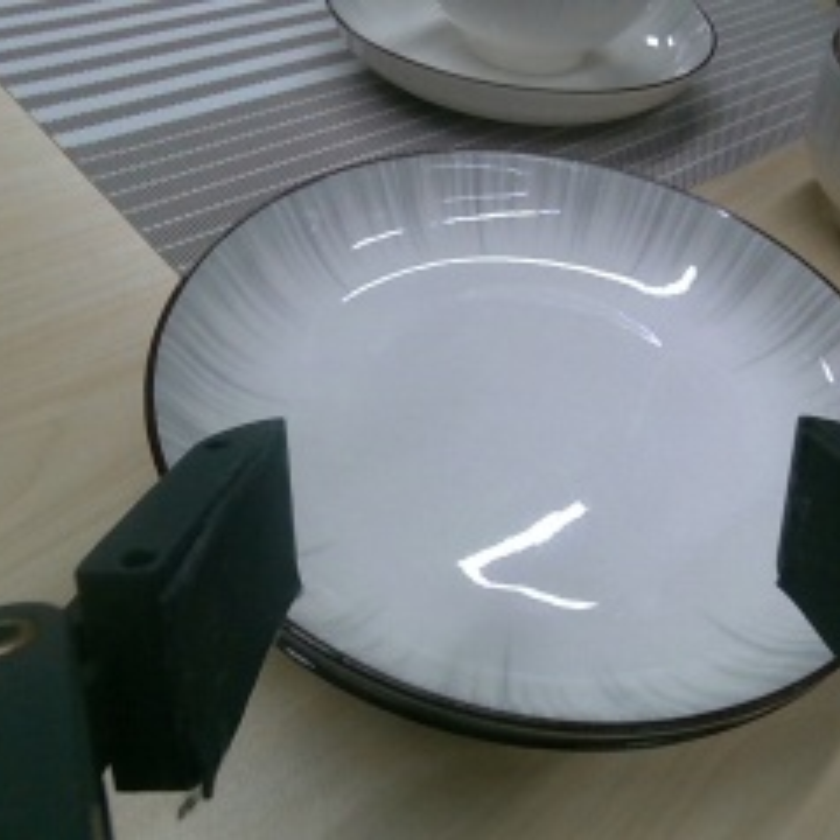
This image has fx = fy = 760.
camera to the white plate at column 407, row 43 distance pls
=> It's 36.7 cm away.
